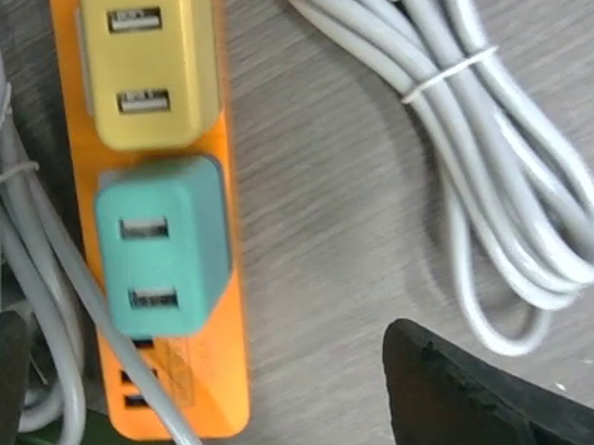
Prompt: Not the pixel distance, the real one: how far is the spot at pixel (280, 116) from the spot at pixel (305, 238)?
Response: 1.7 inches

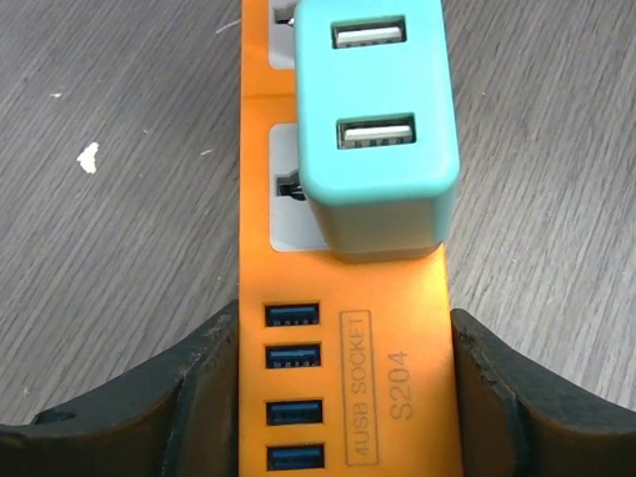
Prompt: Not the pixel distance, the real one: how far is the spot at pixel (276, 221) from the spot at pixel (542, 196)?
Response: 3.4 inches

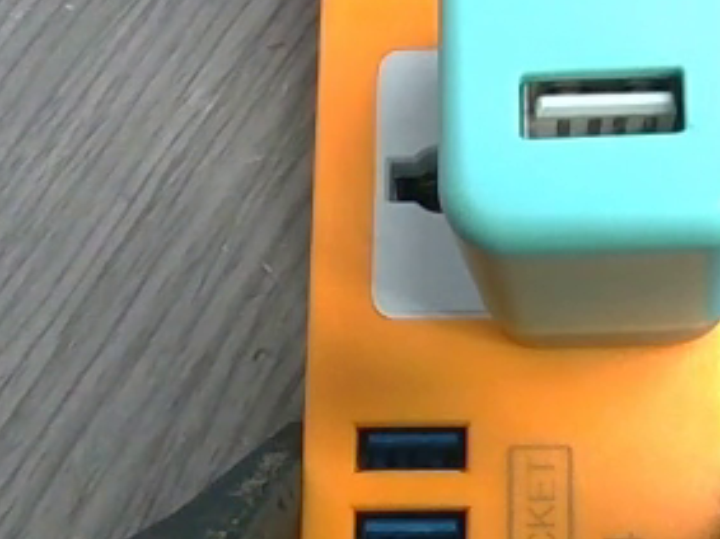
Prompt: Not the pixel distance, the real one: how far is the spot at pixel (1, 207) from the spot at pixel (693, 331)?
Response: 4.0 inches

